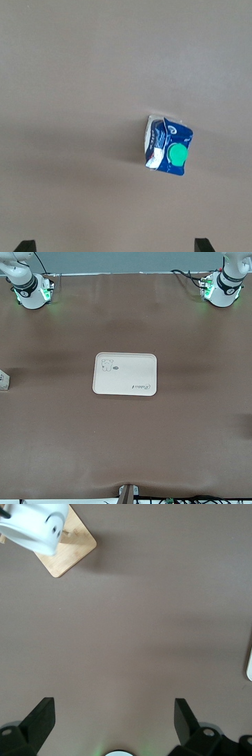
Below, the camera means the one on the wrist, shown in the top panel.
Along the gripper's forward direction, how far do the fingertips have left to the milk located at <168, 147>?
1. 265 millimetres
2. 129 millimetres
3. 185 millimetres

1

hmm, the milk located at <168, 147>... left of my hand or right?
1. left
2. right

2

